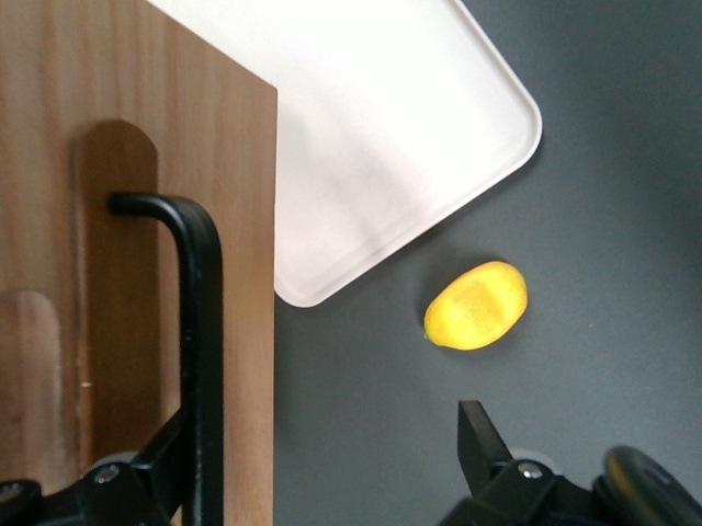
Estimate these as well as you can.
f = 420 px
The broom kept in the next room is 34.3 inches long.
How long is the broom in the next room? 34.3 inches
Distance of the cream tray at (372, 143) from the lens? The estimated depth of the cream tray at (372, 143) from the camera is 14 in.
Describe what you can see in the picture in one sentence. A yellow lemon lies on a dark grey surface near a white tray, with a wooden object on the left and black gripper parts at the bottom.
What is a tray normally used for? It is used for holding or carrying things.
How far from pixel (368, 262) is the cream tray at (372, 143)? A string stretched from the cream tray at (372, 143) to pixel (368, 262) would measure 4 in.
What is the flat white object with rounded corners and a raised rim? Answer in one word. Tray
